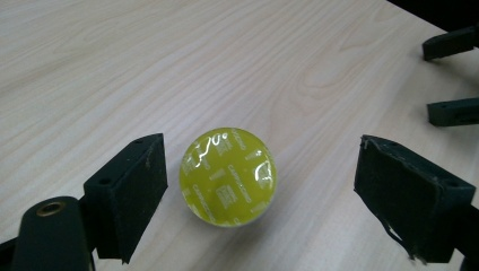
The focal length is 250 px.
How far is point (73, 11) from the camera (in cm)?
23.3
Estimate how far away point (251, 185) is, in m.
0.130
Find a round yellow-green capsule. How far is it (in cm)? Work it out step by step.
Position in the image: (228, 175)
Edges: (227, 128), (227, 226)
Apparent size = 226 - 128 = 98 px
Physical size ≈ 5.3 cm
Depth = focal length × physical size / apparent size = 250 × 5.3 / 98 = 13.5 cm
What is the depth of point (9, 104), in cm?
17.5
